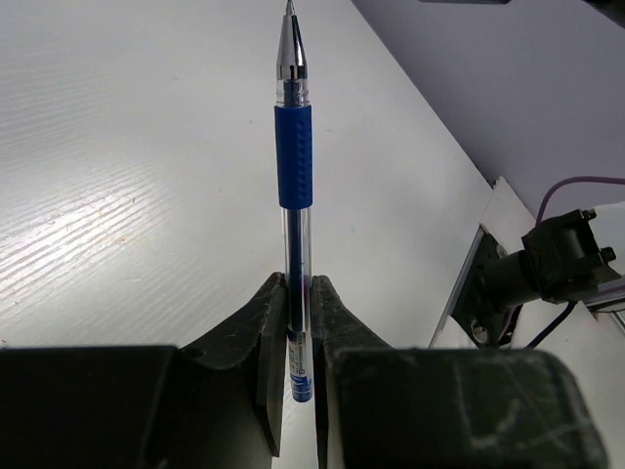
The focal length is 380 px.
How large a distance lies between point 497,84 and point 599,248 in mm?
379

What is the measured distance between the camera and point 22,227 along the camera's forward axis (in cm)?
21.4

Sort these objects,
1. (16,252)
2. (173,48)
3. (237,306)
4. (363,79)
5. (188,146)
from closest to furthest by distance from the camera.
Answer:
(16,252)
(237,306)
(188,146)
(173,48)
(363,79)

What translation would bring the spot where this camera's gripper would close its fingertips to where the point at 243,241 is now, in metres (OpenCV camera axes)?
(-0.051, -0.015, 0.154)

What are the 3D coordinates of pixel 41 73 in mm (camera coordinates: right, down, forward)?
(-186, -113, 257)

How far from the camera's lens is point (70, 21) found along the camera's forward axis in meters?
0.288

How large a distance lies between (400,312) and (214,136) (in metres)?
0.244

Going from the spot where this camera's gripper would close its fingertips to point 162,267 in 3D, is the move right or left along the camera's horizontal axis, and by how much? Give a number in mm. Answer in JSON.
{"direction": "left", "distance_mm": 96}

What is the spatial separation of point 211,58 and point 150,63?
0.066m

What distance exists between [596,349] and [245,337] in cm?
78.7

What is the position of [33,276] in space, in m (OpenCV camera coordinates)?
(-0.155, 0.020, 0.208)

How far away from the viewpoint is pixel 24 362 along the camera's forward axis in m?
0.034

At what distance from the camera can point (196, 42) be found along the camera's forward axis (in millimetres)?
363

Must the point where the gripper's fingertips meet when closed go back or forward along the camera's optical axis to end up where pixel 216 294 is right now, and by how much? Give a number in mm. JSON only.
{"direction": "forward", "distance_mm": 121}

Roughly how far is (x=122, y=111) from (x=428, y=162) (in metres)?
0.415

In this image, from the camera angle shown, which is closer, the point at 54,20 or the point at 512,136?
the point at 54,20

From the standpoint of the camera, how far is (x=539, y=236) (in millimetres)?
421

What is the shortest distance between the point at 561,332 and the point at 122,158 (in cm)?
65.5

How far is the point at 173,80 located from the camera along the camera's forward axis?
1.071 feet

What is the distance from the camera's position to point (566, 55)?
57.4 cm

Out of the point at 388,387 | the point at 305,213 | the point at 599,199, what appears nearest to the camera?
the point at 388,387

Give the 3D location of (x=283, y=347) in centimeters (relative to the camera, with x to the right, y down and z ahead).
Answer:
(-1.0, 3.5, 12.6)

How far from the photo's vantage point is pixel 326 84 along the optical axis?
1.559 ft

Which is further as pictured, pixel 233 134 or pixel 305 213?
pixel 233 134

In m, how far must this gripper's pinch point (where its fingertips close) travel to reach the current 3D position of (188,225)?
0.159

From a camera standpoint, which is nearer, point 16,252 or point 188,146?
point 16,252

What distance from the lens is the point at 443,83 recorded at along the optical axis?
2.230 ft
